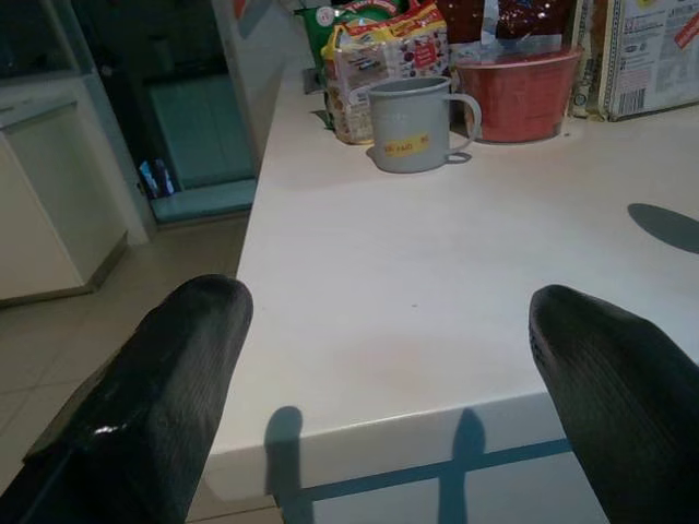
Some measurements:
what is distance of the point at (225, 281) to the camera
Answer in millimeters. Maybe 96 mm.
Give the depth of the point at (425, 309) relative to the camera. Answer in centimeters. I'd say 24.7 cm.
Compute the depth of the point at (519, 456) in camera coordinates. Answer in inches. 8.9 in.
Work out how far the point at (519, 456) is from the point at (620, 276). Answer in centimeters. It comes to 11.5 cm.
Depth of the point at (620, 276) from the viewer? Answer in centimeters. About 24.9 cm.
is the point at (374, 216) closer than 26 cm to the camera no
